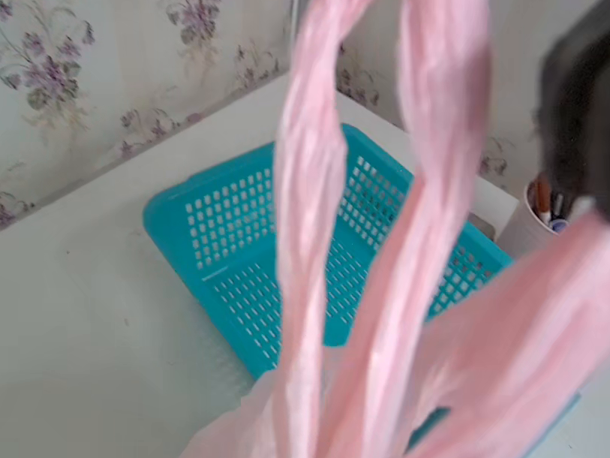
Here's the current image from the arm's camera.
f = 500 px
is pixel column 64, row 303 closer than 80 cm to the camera Yes.
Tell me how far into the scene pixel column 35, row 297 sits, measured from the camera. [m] 0.507 m.
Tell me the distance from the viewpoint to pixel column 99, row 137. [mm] 657 mm.
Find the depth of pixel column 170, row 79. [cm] 71.0 cm.
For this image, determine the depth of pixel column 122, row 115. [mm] 673 mm.
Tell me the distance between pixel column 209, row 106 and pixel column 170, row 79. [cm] 9.6 cm.
